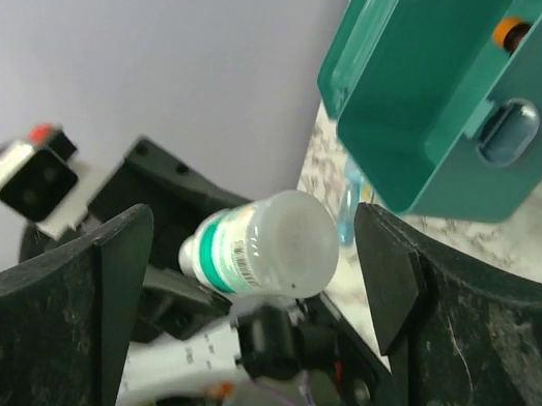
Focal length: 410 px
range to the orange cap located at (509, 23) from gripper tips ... 0.347 m.
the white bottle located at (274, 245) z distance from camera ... 0.163 m.
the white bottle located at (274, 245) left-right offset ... Right: 0.007 m.
